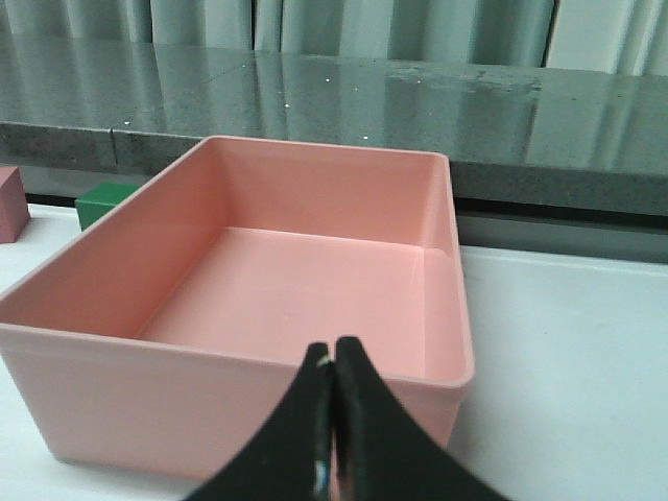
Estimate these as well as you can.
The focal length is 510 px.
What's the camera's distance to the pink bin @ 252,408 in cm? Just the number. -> 23.9
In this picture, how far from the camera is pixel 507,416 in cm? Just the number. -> 32.6
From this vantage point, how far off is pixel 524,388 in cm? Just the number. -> 35.0
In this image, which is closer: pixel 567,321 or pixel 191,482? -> pixel 191,482
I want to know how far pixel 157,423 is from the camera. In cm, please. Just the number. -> 25.6
